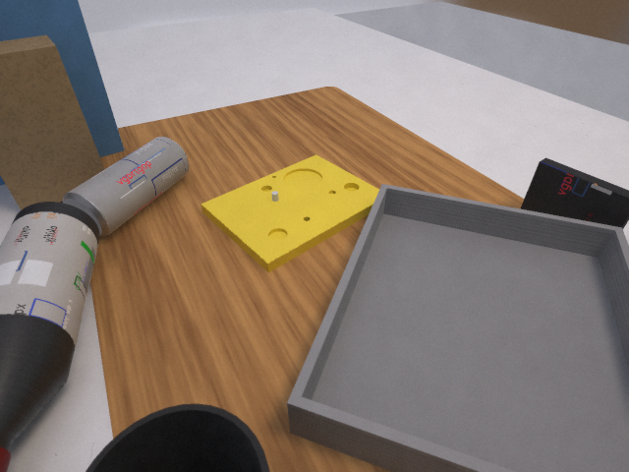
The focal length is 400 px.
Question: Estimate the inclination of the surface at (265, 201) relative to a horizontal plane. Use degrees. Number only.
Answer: 0

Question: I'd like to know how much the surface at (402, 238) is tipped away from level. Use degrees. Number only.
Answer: 0

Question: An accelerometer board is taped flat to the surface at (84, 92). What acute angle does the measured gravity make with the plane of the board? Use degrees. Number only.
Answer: 11

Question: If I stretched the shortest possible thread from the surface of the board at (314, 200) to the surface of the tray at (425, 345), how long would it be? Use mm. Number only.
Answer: 6

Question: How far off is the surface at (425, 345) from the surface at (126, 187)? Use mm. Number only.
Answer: 315

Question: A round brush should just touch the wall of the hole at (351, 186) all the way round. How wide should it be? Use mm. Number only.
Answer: 17

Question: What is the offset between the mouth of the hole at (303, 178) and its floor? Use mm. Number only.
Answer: 3

